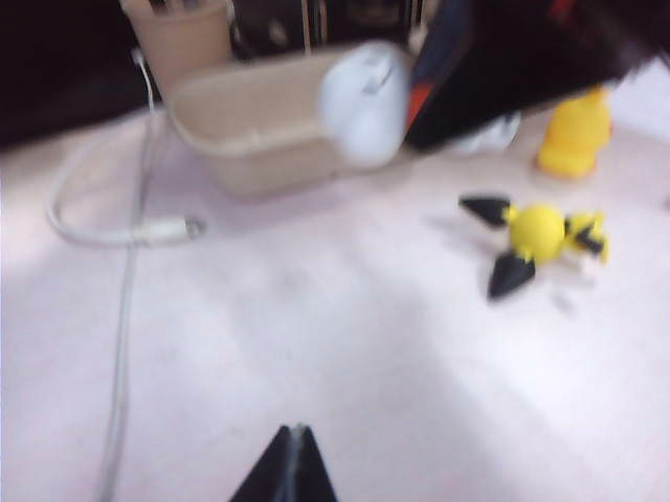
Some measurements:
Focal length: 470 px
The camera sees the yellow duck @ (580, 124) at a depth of 30.4 cm.
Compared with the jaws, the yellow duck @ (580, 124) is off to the right.
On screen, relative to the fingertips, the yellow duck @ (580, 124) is higher.
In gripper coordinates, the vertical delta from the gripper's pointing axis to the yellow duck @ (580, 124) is 0.3 cm up.
